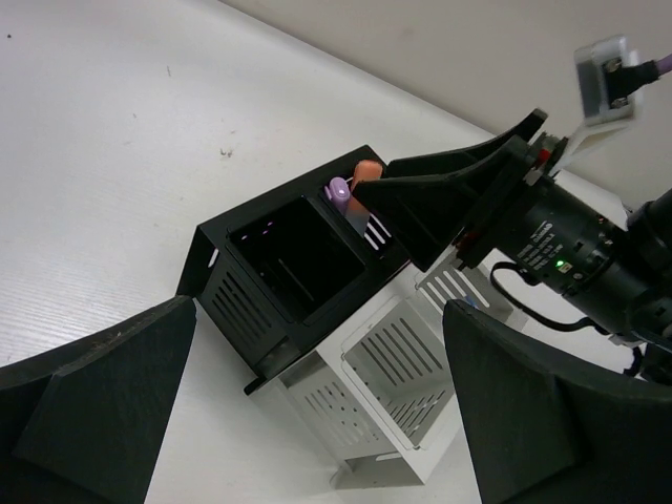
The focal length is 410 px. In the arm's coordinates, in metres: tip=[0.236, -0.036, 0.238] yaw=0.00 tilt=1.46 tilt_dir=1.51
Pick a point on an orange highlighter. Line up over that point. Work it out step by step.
Orange highlighter: at (368, 170)
Spot straight below the gripper: (201, 418)
Gap right in the picture ≈ 0.079 m
Gap up in the picture ≈ 0.175 m
Picture right, in the arm's axes = (cos(yaw), sin(yaw)) = (cos(0.00), sin(0.00)) = (1.000, 0.000)
Picture up, in the arm's axes = (-sin(yaw), cos(yaw)) = (0.000, 1.000)
Move = gap right × picture right + gap up × picture up = 0.079 × (1.000, 0.000) + 0.175 × (0.000, 1.000) = (0.079, 0.175) m
Goal = tip + move = (0.236, -0.036) + (0.079, 0.175) = (0.315, 0.139) m
Length of the move = √(0.079² + 0.175²) = 0.192 m
Lined up already (within 0.02 m)? 0.192 ≥ 0.02, so no
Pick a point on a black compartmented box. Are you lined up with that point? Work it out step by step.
Black compartmented box: at (278, 268)
Spot straight below the gripper: (201, 418)
Gap right in the picture ≈ 0.042 m
Gap up in the picture ≈ 0.130 m
Picture right, in the arm's axes = (cos(yaw), sin(yaw)) = (cos(0.00), sin(0.00)) = (1.000, 0.000)
Picture up, in the arm's axes = (-sin(yaw), cos(yaw)) = (0.000, 1.000)
Move = gap right × picture right + gap up × picture up = 0.042 × (1.000, 0.000) + 0.130 × (0.000, 1.000) = (0.042, 0.130) m
Goal = tip + move = (0.236, -0.036) + (0.042, 0.130) = (0.278, 0.094) m
Length of the move = √(0.042² + 0.130²) = 0.137 m
Lined up (within 0.02 m)? 0.137 ≥ 0.02, so no
